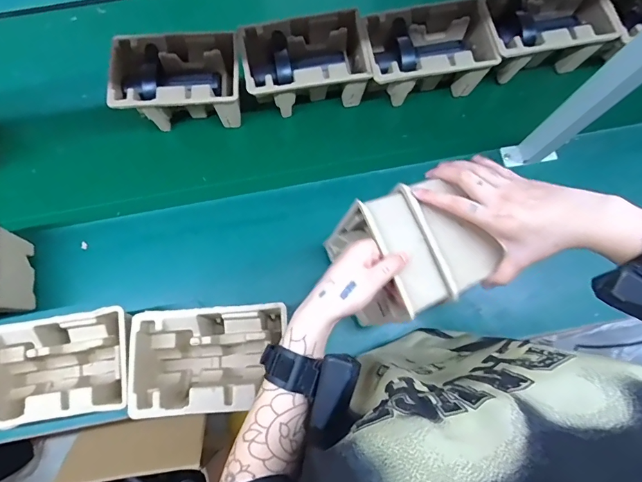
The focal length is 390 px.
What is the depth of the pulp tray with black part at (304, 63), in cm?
73.5
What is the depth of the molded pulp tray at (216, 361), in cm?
59.7
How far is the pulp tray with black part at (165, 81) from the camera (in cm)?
72.4
